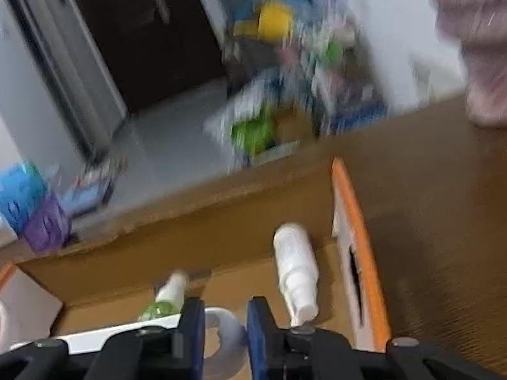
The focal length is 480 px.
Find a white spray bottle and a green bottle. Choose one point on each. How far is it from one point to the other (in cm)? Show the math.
White spray bottle: pixel (296, 268), depth ≈ 33.3 cm
Green bottle: pixel (169, 291), depth ≈ 36.8 cm
Offset across the image ≈ 9.7 cm
Depth offset = 36.8 - 33.3 = 3.5 cm
Total distance = √(offset across the image² + depth offset²) = √(9.7² + 3.5²) = 10.3 cm
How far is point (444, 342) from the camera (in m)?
0.251
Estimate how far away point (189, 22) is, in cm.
442.9
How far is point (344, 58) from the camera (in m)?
1.839
